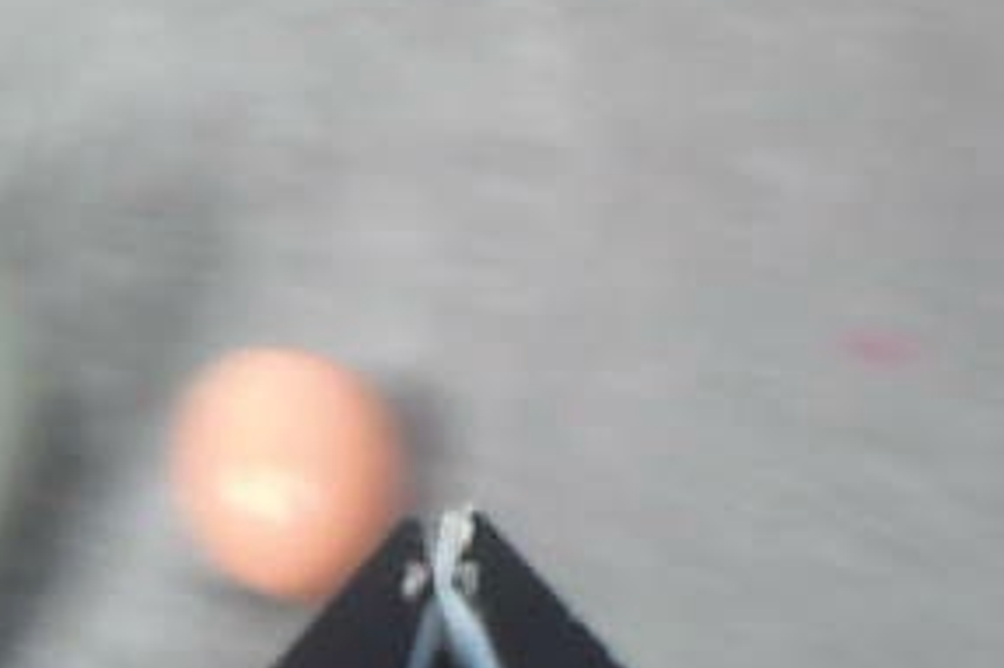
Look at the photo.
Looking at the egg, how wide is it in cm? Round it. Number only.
5

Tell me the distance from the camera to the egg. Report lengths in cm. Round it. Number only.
32

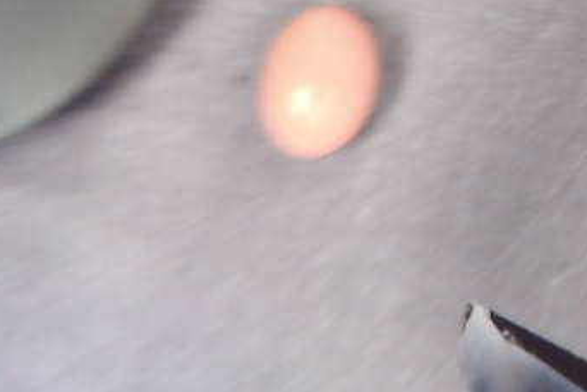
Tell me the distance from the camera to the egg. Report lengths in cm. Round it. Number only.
29

